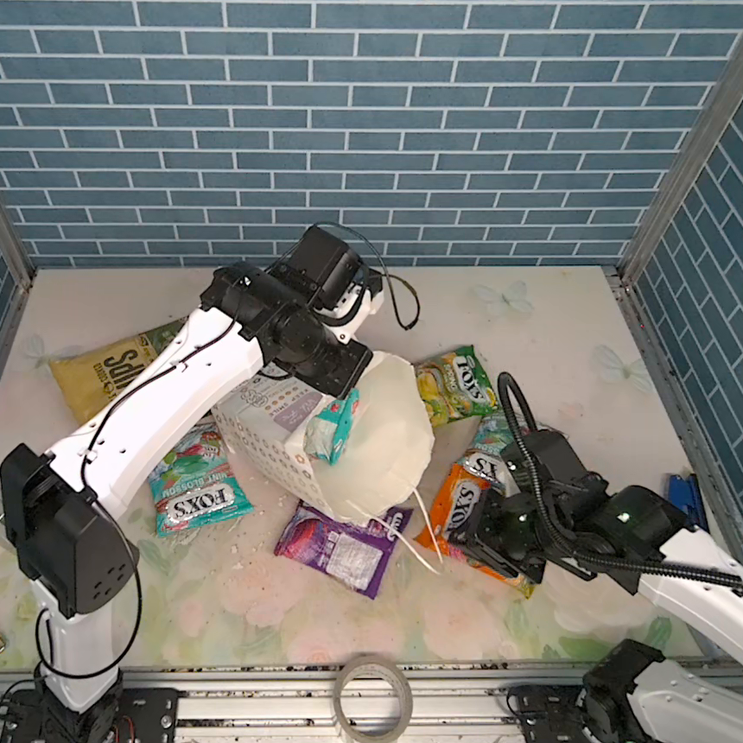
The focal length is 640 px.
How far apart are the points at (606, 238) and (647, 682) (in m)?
0.823
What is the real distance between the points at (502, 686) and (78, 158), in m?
1.009
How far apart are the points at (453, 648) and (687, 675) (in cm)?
27.3
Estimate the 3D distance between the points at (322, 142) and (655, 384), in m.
0.698
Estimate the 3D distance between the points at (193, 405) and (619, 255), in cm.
105.8
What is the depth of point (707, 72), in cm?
96.3
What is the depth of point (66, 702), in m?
0.625
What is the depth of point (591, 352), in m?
1.121
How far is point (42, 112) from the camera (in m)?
1.011
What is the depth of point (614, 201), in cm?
115.3
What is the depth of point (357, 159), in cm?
107.3
